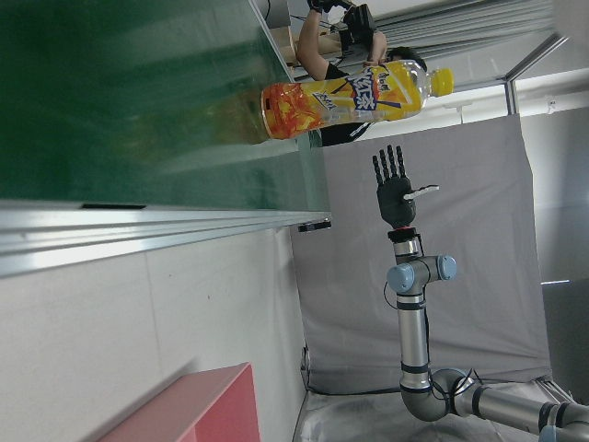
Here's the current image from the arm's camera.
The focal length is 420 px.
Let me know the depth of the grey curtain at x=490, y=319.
approximately 64.1 in
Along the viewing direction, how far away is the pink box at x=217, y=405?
approximately 25.6 in
